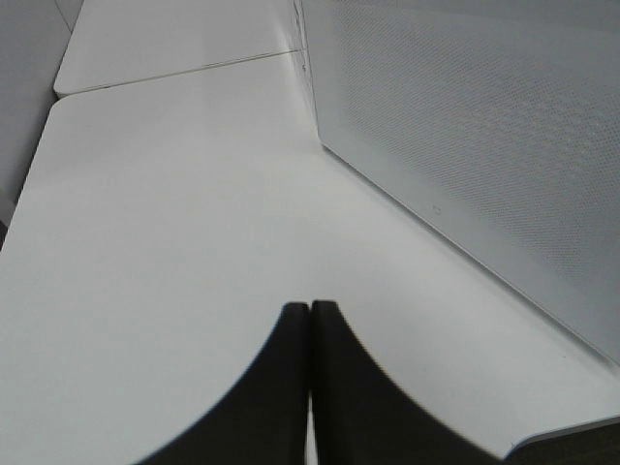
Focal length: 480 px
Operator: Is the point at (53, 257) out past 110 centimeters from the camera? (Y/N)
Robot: N
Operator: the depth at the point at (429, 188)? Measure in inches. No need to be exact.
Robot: 16 inches
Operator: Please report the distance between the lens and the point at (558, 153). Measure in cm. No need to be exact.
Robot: 28 centimeters
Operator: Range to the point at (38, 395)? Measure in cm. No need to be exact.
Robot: 39 centimeters
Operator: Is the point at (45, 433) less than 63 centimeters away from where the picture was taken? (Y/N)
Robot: Y
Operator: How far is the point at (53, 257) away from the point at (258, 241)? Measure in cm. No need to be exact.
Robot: 21 centimeters
